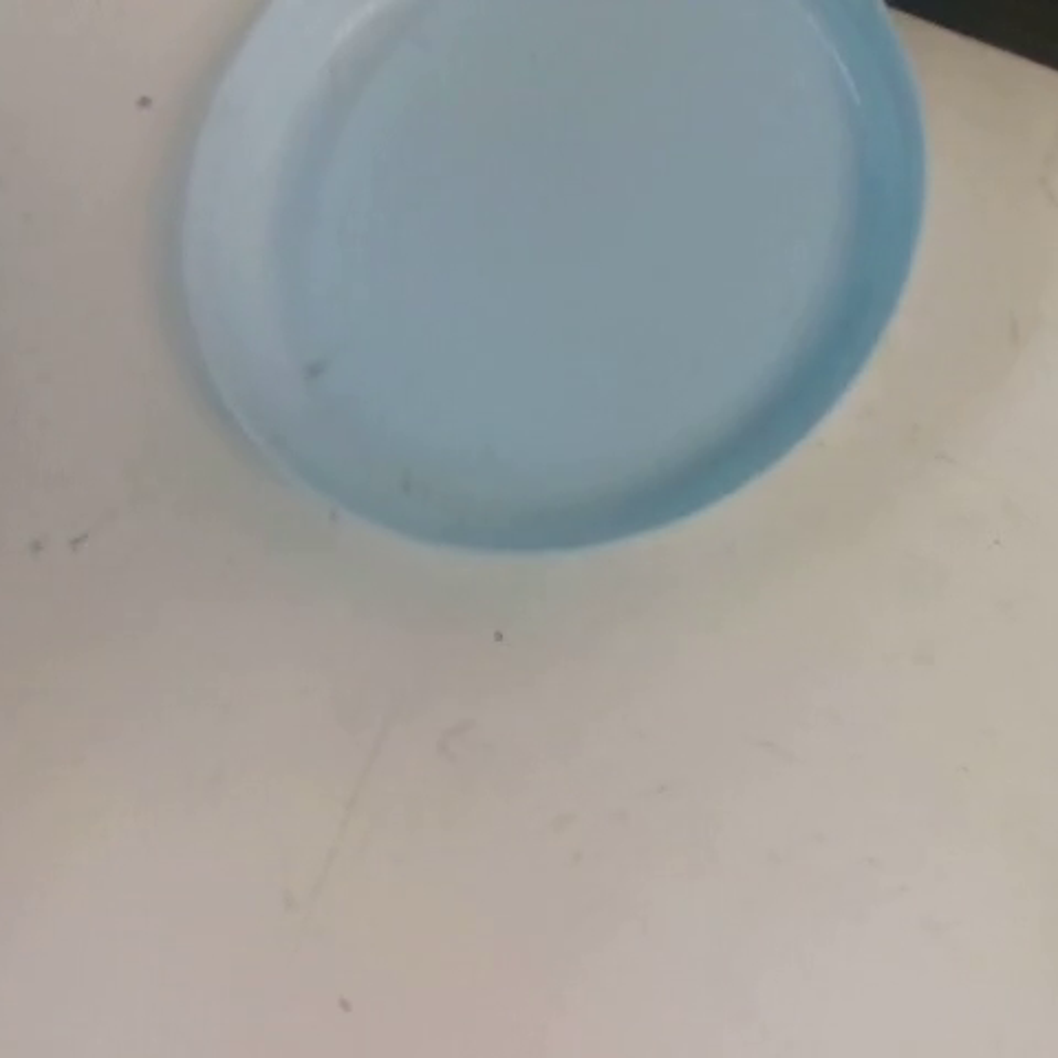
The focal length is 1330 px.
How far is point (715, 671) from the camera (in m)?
0.330
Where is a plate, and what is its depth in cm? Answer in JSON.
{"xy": [545, 252], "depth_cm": 36.1}
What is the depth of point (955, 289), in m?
0.342
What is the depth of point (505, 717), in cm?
33.5
